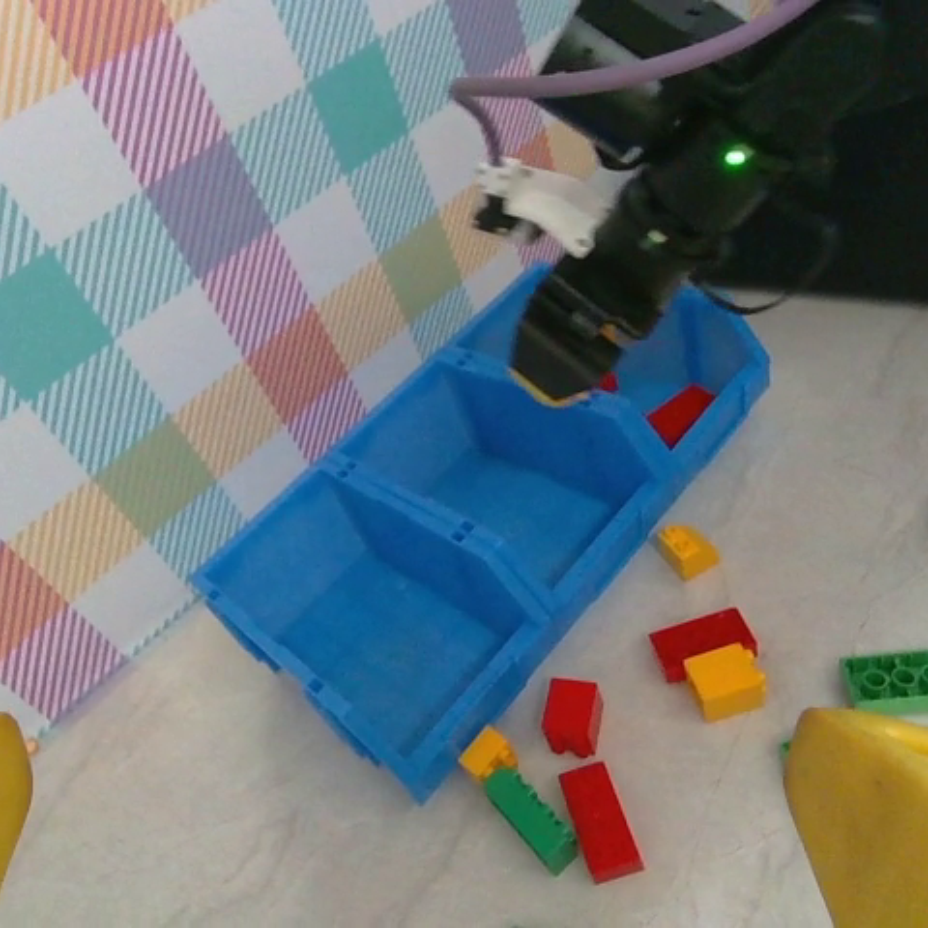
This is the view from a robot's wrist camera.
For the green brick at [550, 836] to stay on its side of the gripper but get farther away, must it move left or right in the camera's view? right
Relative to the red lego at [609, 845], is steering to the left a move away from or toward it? away from
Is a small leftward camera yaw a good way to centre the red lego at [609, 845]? no
